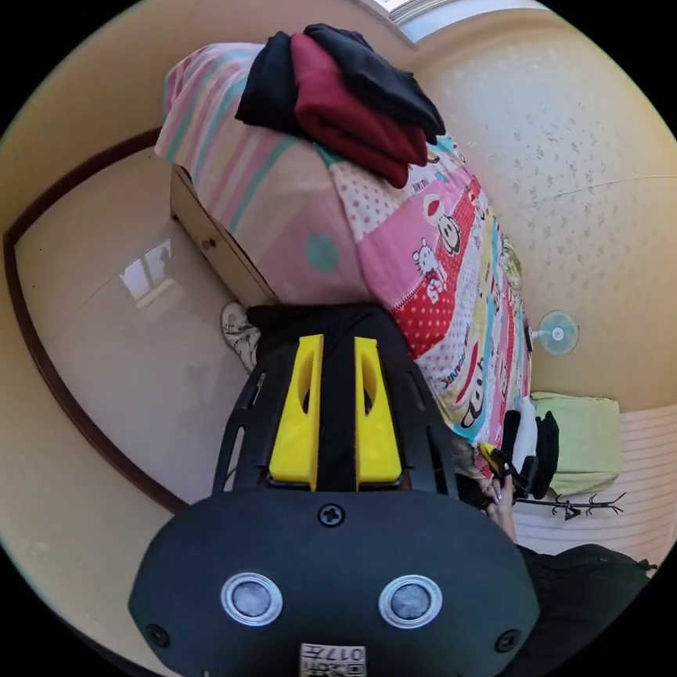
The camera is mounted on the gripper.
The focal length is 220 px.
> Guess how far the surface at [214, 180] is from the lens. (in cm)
32.9 centimetres
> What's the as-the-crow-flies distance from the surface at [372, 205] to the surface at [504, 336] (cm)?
89.6 centimetres
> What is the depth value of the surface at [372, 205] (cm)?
28.8 centimetres
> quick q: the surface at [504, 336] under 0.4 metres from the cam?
no
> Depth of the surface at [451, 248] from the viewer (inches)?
19.1 inches
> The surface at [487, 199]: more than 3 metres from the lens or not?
no
